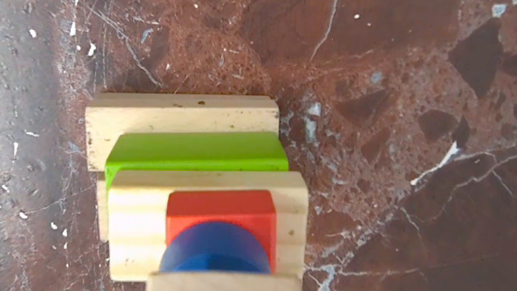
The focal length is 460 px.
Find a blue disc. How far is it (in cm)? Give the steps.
Position in the image: (215, 250)
Edges: (168, 247), (263, 248)
Apparent span = sqrt((263 - 168)^2 + (248 - 247)^2) = 95 px
Actual span: about 2.3 cm
Depth = focal length * actual span / apparent span = 460 * 2.3 / 95 = 11.1 cm
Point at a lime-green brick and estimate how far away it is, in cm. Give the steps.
Position in the image: (193, 150)
Edges: (108, 159), (282, 147)
Apparent span = sqrt((282 - 108)^2 + (159 - 147)^2) = 174 px
Actual span: about 6.0 cm
Depth = focal length * actual span / apparent span = 460 * 6.0 / 174 = 15.9 cm
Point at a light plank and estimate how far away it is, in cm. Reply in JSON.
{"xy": [137, 226], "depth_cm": 13.7}
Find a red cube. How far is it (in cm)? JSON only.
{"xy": [219, 208], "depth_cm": 12.4}
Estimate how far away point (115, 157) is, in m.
0.154
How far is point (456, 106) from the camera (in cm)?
20.9
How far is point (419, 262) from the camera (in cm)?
22.5
